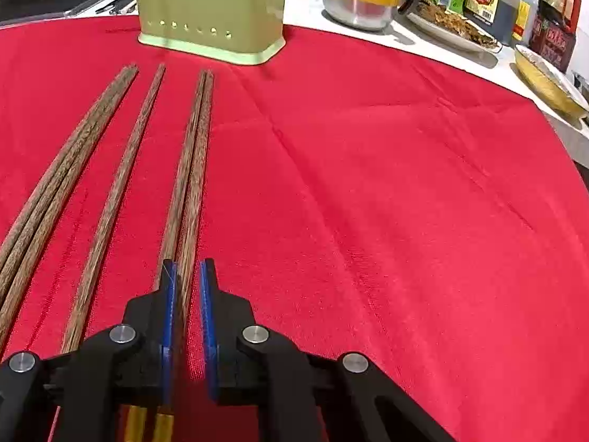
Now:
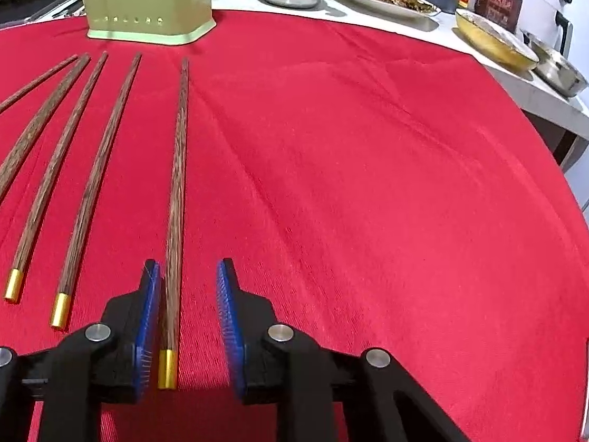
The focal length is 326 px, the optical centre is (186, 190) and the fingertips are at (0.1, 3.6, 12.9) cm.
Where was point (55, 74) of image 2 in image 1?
[104, 84]
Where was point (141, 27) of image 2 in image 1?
[205, 39]
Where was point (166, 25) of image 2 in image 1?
[236, 40]
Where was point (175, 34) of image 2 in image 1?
[244, 51]
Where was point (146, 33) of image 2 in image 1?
[210, 46]
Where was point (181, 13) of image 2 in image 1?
[255, 28]
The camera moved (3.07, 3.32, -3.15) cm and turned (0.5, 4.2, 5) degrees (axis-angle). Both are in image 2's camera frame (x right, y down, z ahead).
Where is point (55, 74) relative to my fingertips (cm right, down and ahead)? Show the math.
Match in image 1: (104, 84)
Lens distortion: too large to triangulate
Depth by eye ≈ 27.9 cm
Right of the camera ≈ -12.5 cm
Down from the camera ≈ -11.0 cm
Offset = (right, down, depth) - fingertips = (-12.5, -11.0, 27.9) - (0.1, 3.6, 12.9) = (-12.6, -14.6, 15.0) cm
Would the fingertips close on that exact spot? no
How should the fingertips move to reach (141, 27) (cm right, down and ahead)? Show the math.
Match in image 1: (205, 39)
Lens distortion: too large to triangulate
Depth by eye ≈ 30.0 cm
Right of the camera ≈ -4.5 cm
Down from the camera ≈ -16.5 cm
Offset = (right, down, depth) - fingertips = (-4.5, -16.5, 30.0) - (0.1, 3.6, 12.9) = (-4.6, -20.1, 17.1) cm
Would the fingertips close on that exact spot? no
